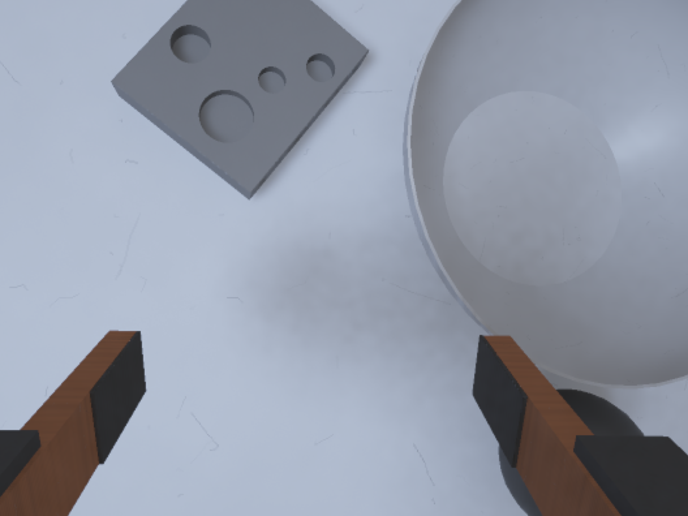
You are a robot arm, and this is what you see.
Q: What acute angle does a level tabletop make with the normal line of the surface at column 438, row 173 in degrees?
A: about 50 deg
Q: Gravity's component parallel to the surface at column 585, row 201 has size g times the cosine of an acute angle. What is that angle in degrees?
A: about 90 deg
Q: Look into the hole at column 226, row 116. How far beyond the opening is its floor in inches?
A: about 0.2 inches
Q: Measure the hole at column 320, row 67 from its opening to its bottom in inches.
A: about 0.3 inches
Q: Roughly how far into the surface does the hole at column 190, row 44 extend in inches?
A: about 0.3 inches
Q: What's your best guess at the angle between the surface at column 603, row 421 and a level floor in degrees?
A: about 49 deg
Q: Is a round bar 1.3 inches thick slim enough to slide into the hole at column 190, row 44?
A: no
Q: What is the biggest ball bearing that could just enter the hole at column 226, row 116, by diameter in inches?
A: about 1.0 inches
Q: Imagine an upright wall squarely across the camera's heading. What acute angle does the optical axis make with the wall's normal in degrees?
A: about 76 deg
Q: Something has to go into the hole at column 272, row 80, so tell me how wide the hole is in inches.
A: about 0.5 inches
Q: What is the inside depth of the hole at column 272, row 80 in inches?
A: about 0.2 inches
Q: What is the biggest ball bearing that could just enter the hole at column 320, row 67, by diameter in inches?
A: about 0.6 inches
